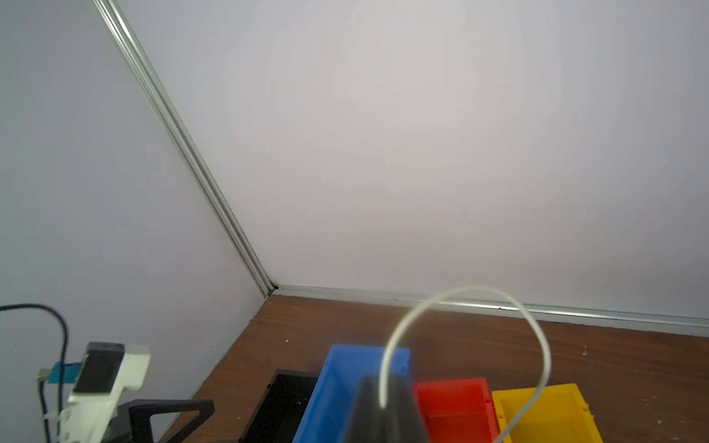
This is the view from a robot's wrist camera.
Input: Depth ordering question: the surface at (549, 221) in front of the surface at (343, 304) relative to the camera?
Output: yes
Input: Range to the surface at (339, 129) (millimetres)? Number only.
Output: 595
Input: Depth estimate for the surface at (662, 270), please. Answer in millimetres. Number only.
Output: 497
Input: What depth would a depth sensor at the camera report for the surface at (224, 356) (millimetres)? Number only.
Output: 835
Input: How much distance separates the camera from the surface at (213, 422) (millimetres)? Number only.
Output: 684
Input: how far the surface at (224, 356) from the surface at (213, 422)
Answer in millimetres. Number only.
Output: 171
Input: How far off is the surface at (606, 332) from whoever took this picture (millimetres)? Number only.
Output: 586
